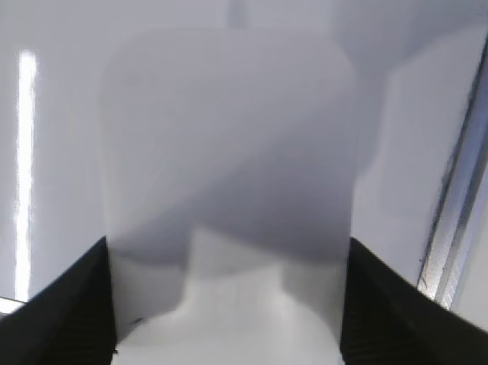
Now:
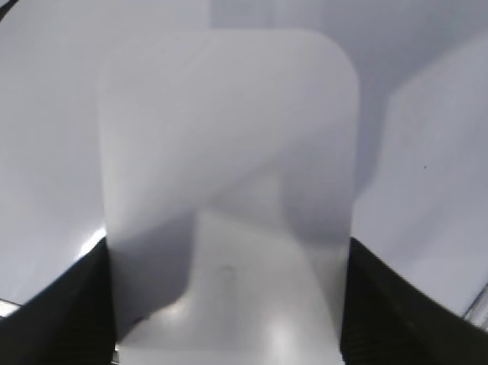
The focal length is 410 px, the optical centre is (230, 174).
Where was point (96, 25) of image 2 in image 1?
[27, 52]
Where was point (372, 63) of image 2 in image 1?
[253, 25]
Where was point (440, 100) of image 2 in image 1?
[327, 42]
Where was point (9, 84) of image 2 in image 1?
out of view
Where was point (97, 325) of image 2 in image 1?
on the gripper
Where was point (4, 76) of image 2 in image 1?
out of view
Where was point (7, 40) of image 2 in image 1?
out of view
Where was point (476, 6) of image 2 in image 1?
out of view
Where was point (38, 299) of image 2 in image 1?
on the gripper
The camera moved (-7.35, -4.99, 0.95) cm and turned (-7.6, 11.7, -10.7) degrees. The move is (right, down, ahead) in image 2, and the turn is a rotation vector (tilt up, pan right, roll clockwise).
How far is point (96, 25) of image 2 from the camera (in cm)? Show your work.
In image 1: (27, 52)
Lens distortion: small
Without the rotation = (27, 52) rotated by (7.6, -11.7, 10.7) degrees = (-69, -84)
Shift in x = -69 − 96 = -165 px
Pixels from centre = -69 − 230 = -299 px
Depth = (focal length × move right − pixels from centre × move ahead) ÷ shift = (410 × (-7.35) − (-299) × 0.95) ÷ (-165) = (-3013.5 − (-284.05)) ÷ (-165) = -2729.45 ÷ (-165) = 16.5 cm
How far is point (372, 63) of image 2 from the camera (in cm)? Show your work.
In image 1: (253, 25)
Lens distortion: small
Without the rotation = (253, 25) rotated by (7.6, -11.7, 10.7) degrees = (203, -41)
Shift in x = 203 − 372 = -169 px
Pixels from centre = 203 − 230 = -27 px
Depth = (focal length × move right − pixels from centre × move ahead) ÷ shift = (410 × (-7.35) − (-27) × 0.95) ÷ (-169) = (-3013.5 − (-25.65)) ÷ (-169) = -2987.85 ÷ (-169) = 17.7 cm
